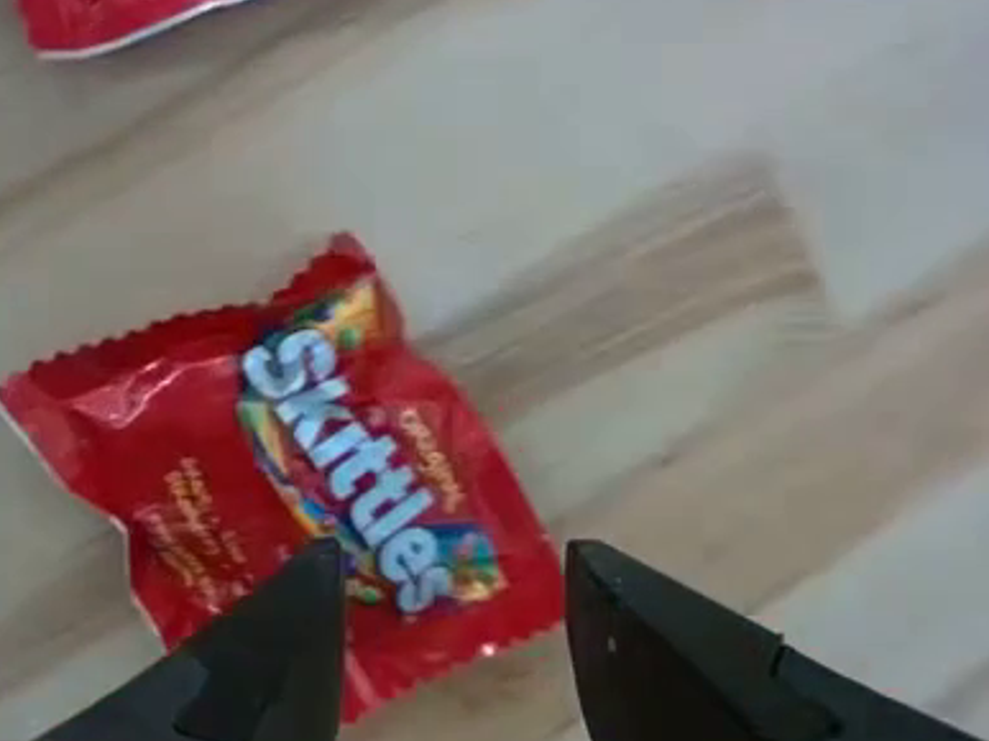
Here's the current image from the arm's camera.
how far left or right do the fingers have to go to be in line with the red candy packet at column 254, row 430 Answer: 1.2 inches to the left.
How far does the hand have to reach forward to get level with the red candy packet at column 254, row 430? Answer: ~1.1 inches.
